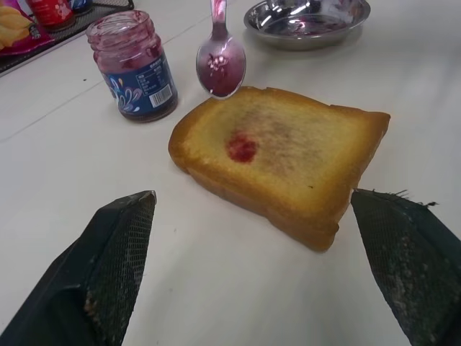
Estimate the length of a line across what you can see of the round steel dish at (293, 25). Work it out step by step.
Actual size ≈ 12.5 cm
Edges: (245, 25), (361, 25)
Size in the image = 361 - 245 = 116 px
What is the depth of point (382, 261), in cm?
8.2
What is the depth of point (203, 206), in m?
0.194
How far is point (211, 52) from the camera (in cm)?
18.3
